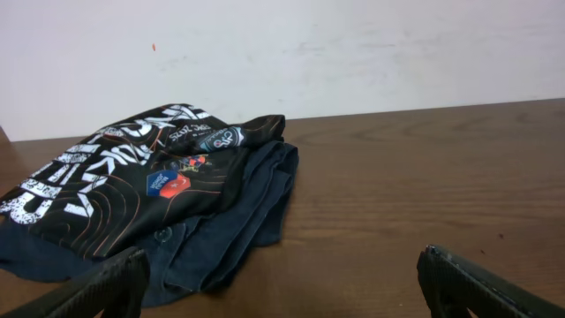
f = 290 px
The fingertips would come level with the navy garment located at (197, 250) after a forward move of 11.0 centimeters.
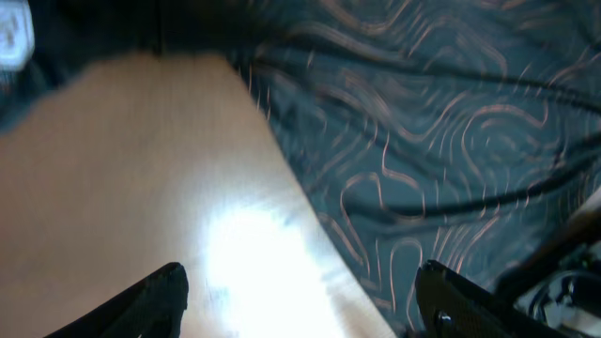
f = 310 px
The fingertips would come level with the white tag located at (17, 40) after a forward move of 13.4 centimeters.
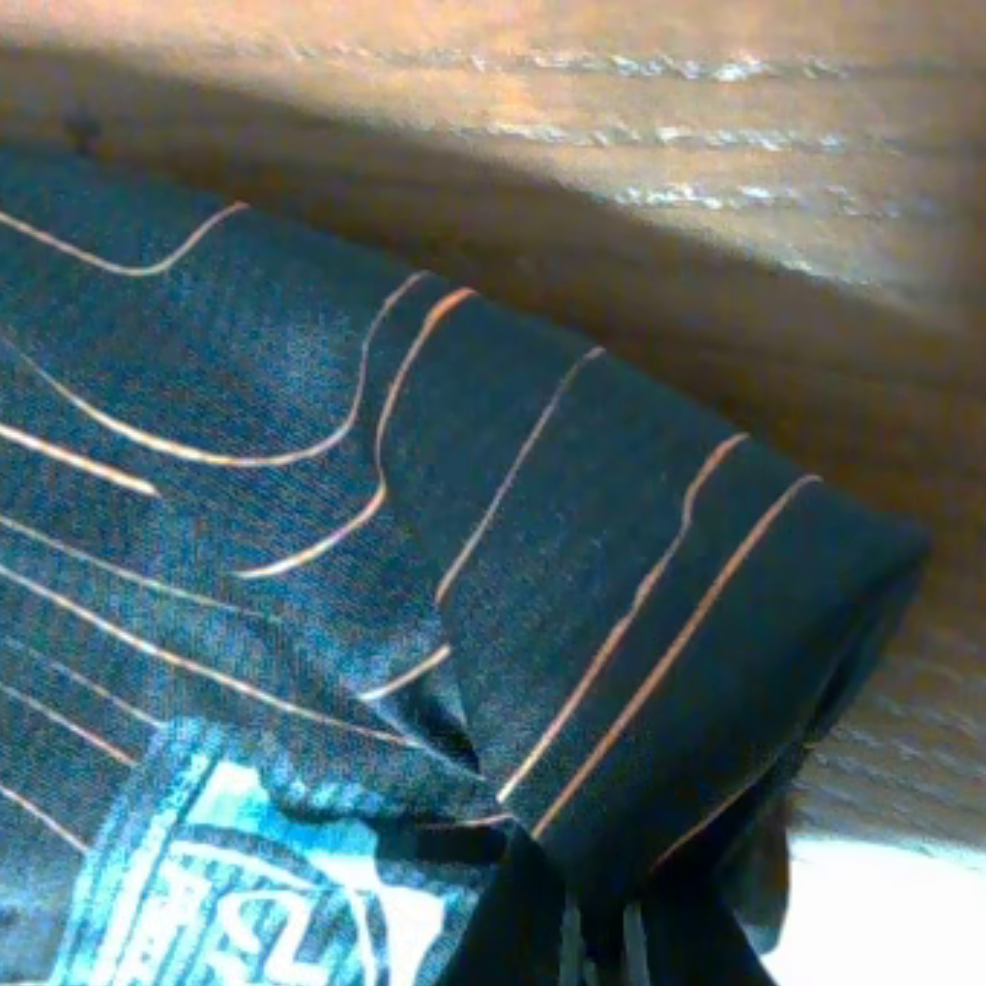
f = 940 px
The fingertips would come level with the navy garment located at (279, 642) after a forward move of 1.7 centimeters.
